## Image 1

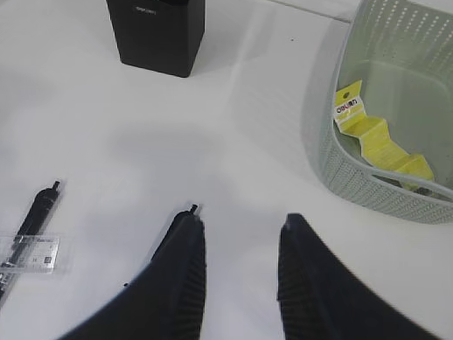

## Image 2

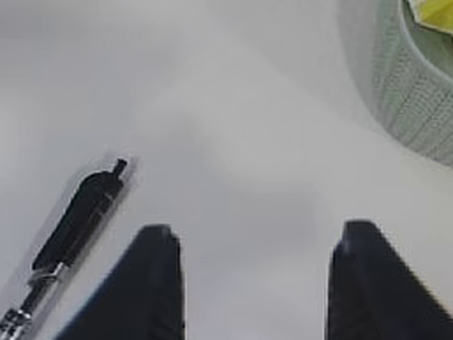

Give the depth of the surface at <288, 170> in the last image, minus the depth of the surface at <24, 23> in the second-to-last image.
-7.3 cm
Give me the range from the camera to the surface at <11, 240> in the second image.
37.1 cm
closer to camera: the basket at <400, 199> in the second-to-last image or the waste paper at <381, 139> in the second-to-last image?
the basket
